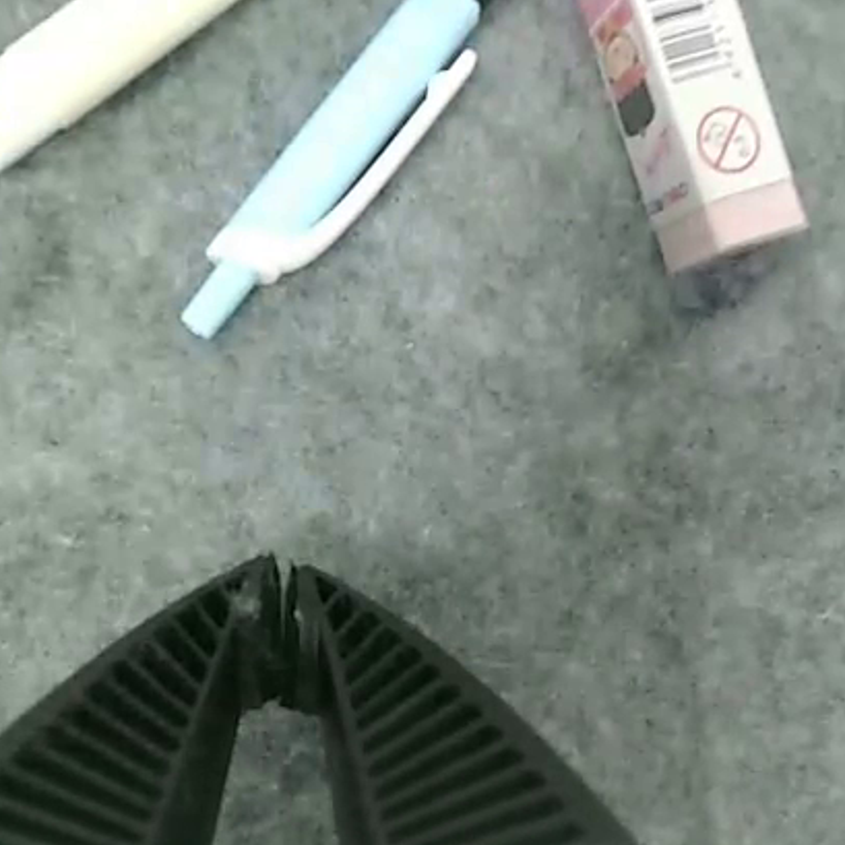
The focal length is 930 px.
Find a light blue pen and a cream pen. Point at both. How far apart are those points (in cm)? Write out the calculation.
Light blue pen: pixel (335, 135), depth ≈ 13.7 cm
Cream pen: pixel (96, 40), depth ≈ 12.9 cm
Difference in the image plane ≈ 3.5 cm
Depth difference = 13.7 - 12.9 = 0.8 cm
Straight-line distance = √(difference in the image plane² + depth difference²) = √(3.5² + 0.8²) = 3.6 cm
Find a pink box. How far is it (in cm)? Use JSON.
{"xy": [682, 91], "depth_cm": 13.8}
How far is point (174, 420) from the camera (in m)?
0.135
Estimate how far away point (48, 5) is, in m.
0.135
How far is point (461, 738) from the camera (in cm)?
9.5
